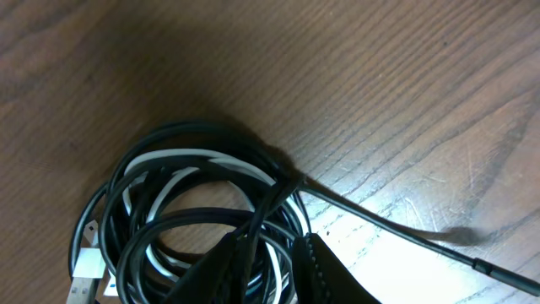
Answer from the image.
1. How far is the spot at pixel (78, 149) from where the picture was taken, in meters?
Looks like 0.15 meters.
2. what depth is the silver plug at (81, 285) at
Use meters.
The silver plug at (81, 285) sits about 0.14 meters away.
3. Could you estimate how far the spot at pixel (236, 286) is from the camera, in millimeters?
The camera is 83 millimeters from the spot at pixel (236, 286).
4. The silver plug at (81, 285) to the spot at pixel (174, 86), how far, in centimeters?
Around 12 centimeters, point to point.
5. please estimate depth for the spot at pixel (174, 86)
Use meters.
Its depth is about 0.15 meters.
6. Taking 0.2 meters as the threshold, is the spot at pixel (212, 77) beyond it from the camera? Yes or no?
No
